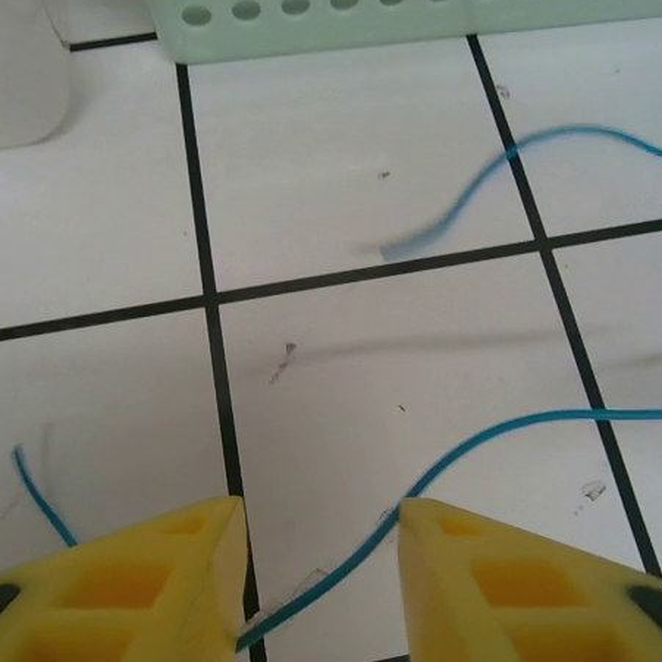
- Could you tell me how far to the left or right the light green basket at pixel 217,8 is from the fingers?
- In the left-right direction, the light green basket at pixel 217,8 is displaced from the claw by 3 centimetres left.
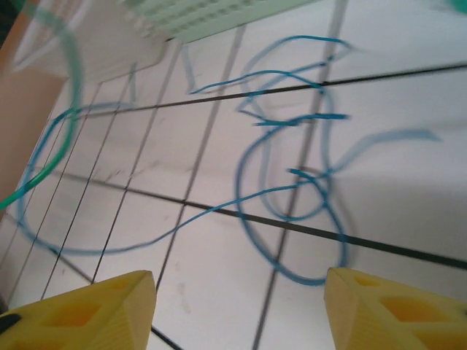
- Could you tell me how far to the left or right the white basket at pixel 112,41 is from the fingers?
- In the left-right direction, the white basket at pixel 112,41 is displaced from the claw by 13 centimetres left.
